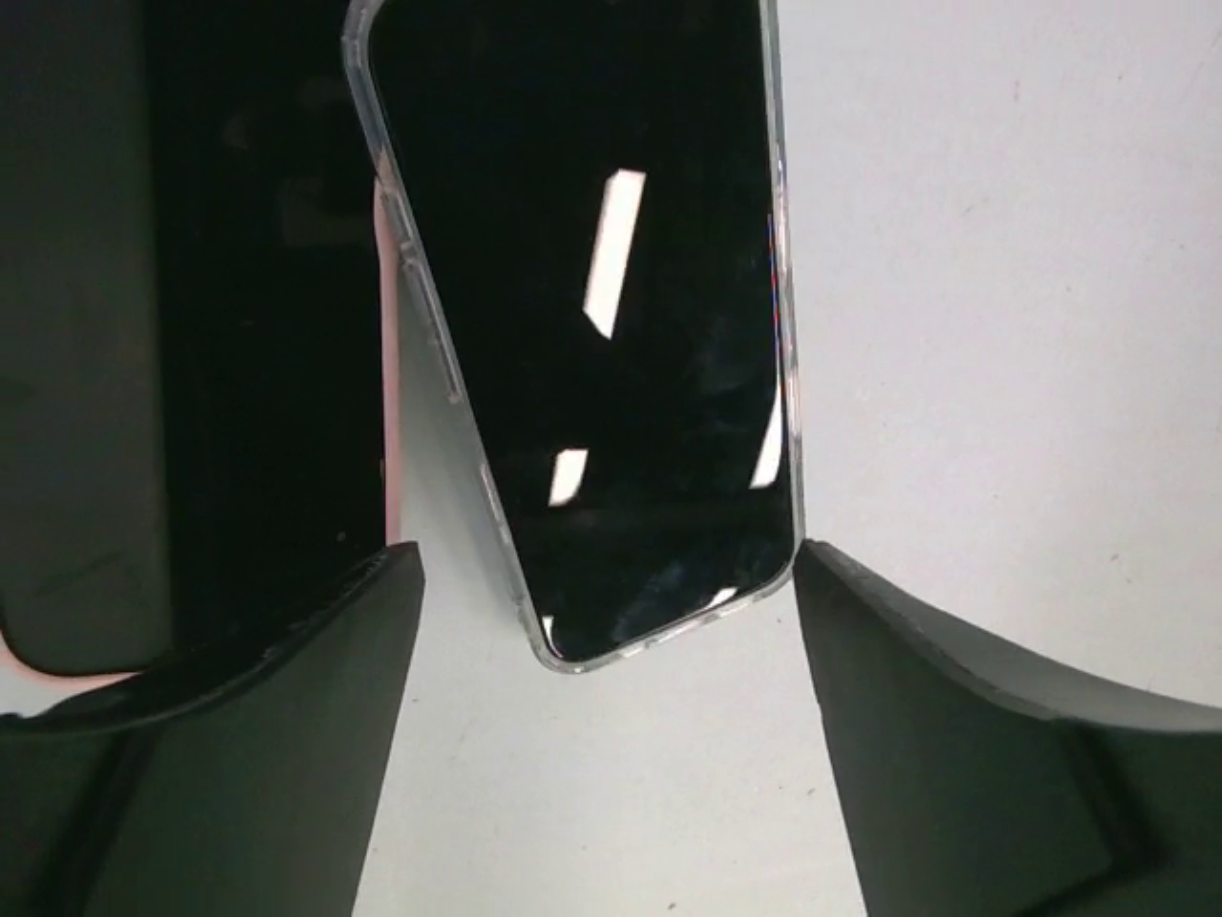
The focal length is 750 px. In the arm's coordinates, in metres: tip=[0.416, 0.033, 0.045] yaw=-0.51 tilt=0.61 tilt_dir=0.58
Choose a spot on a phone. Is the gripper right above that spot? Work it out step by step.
Phone: at (579, 157)
Where the gripper would land: (582, 514)
Offset right in the image ~ 0.000 m
Offset up in the image ~ 0.073 m
Image right, in the arm's axes = (cos(yaw), sin(yaw)) = (cos(-0.51), sin(-0.51)) = (0.873, -0.488)
Image up, in the arm's axes = (-sin(yaw), cos(yaw)) = (0.488, 0.873)
Move = offset right * image right + offset up * image up = 0.000 * (0.873, -0.488) + 0.073 * (0.488, 0.873) = (0.036, 0.064) m
Goal = tip + move = (0.416, 0.033) + (0.036, 0.064) = (0.452, 0.097) m
Length of the move = sqrt(0.036**2 + 0.064**2) = 0.073 m
Lined up (within 0.02 m)? 0.073 >= 0.02, so no
